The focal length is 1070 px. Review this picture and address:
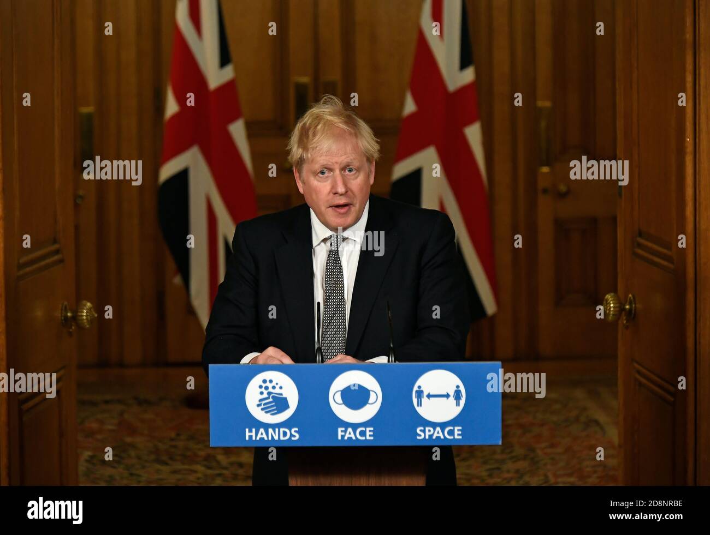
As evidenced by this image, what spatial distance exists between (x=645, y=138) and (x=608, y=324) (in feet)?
9.94

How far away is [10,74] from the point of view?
2883mm

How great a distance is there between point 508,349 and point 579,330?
0.43 meters

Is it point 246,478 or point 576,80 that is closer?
point 246,478

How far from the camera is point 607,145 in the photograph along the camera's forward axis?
19.9 ft

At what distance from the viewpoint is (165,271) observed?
609 centimetres

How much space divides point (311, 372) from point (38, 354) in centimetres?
126

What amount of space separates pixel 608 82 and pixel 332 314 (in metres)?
3.83

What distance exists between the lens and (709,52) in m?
2.78

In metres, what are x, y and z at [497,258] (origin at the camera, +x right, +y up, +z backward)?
(0.81, 0.05, -6.14)

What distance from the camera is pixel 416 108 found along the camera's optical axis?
5.58 meters

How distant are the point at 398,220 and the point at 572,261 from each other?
140 inches

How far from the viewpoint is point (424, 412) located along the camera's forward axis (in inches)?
83.8

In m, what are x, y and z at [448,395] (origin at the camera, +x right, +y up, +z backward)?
(0.19, -0.25, -2.12)

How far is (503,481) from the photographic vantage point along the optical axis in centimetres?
462

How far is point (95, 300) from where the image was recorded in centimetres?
609

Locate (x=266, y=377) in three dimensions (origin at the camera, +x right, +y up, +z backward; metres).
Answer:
(-0.18, -0.22, -2.13)

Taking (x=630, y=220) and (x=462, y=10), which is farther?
(x=462, y=10)

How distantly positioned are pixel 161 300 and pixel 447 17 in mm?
2240

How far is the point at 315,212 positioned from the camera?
8.86 feet

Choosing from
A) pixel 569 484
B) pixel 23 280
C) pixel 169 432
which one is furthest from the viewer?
pixel 169 432

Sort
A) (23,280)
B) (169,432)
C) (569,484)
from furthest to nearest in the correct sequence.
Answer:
(169,432)
(569,484)
(23,280)
